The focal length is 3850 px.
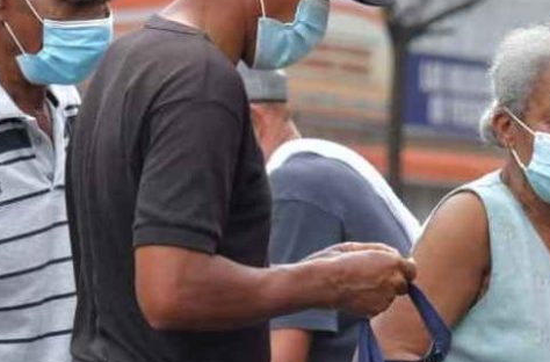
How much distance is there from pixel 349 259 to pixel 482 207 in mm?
1145

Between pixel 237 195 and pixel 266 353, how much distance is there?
0.31 m

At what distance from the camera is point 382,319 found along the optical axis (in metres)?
7.13

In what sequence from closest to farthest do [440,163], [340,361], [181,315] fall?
[181,315] < [340,361] < [440,163]

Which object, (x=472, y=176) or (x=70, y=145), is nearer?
(x=70, y=145)

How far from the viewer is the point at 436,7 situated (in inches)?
1517

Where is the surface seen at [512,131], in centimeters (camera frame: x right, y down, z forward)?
(45, -9, 728)

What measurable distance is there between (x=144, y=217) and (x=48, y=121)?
5.48 feet

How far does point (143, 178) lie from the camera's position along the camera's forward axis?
232 inches

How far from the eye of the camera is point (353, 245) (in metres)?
6.27

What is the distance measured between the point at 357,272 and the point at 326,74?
30.3 metres

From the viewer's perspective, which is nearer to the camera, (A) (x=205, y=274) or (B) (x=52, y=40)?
(A) (x=205, y=274)

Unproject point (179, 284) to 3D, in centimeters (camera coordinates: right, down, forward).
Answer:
(-14, 16, 582)

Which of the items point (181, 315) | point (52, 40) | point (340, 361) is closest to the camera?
point (181, 315)

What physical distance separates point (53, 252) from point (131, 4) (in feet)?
88.5

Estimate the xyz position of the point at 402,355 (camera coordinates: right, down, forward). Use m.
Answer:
(0.23, 0.32, 7.07)

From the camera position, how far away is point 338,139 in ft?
120

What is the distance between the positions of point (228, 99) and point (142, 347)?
436 mm

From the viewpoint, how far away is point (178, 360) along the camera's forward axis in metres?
6.05

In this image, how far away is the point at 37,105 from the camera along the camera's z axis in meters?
7.47

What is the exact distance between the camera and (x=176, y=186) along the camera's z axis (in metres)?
5.82

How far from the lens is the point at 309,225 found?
8.48 meters

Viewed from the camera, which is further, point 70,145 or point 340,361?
point 340,361
